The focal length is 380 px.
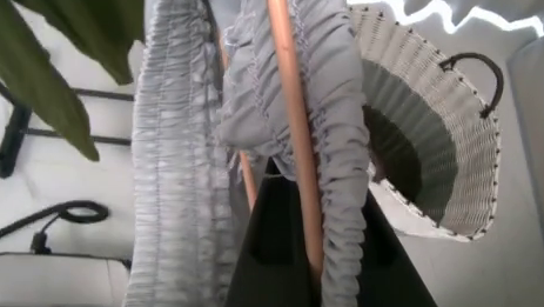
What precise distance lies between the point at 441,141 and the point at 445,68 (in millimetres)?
209

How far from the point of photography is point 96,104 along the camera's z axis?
1.161m

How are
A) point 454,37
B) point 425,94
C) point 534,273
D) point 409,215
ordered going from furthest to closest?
point 454,37 > point 534,273 > point 425,94 > point 409,215

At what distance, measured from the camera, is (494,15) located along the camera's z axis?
1553mm

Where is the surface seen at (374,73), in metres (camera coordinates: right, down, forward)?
(0.274, -0.215, 1.013)

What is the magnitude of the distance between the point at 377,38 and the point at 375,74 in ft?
0.396

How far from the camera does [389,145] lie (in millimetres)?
1122

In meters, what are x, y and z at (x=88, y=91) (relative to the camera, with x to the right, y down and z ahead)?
(-0.568, -0.193, 1.171)

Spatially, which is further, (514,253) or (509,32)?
(509,32)

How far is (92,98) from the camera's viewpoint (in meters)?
1.165

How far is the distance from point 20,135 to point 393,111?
3.499 feet

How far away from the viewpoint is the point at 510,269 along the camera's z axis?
1164mm

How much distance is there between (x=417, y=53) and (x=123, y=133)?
84.4 centimetres

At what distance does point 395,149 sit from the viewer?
111.5 centimetres

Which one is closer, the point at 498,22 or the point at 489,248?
the point at 489,248

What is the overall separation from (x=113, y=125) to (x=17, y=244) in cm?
41.1

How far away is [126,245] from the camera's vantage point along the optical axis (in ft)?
3.401

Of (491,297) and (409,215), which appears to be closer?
(409,215)

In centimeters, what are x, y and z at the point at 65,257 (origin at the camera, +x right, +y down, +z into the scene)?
(-42.8, 21.4, 77.5)

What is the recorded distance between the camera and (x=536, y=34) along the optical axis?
150.3 cm

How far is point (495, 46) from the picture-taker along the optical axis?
1530mm

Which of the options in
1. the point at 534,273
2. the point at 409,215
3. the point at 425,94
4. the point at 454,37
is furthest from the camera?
the point at 454,37

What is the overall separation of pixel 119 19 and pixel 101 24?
0.040 m
